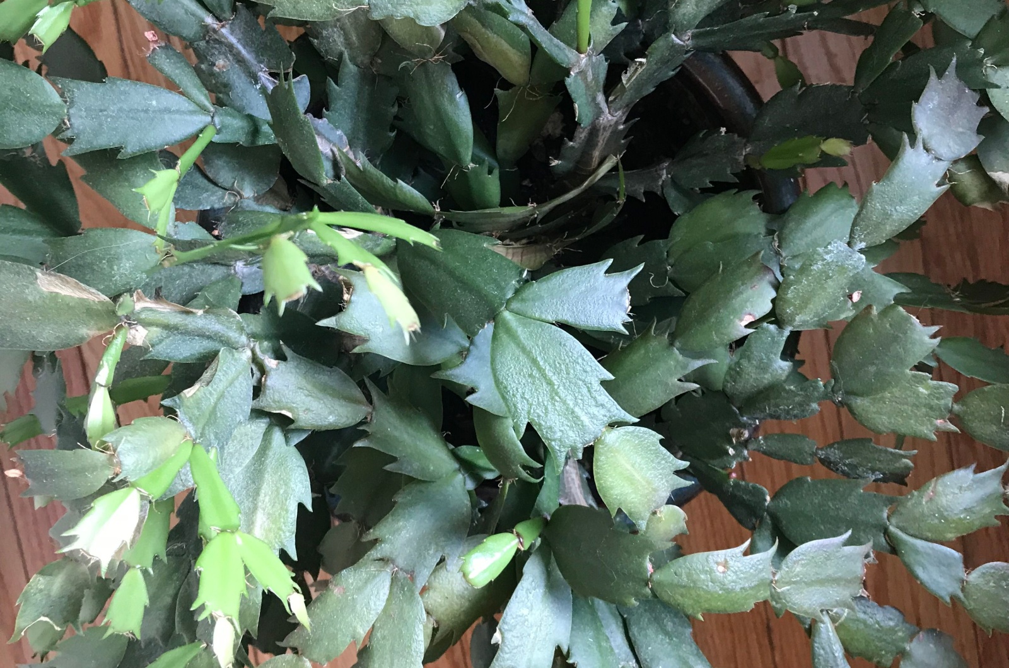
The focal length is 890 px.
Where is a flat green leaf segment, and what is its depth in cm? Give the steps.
Position in the image: (128, 115)
Edge pixels: (70, 113), (209, 121)
Apparent size = sqrt((209 - 70)**2 + (121 - 113)**2) = 139 px
Actual size ~ 4.5 cm
Depth = focal length * actual size / apparent size = 890 * 4.5 / 139 = 28.8 cm
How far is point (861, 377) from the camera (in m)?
0.299
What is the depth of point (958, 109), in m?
0.288
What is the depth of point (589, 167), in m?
0.348
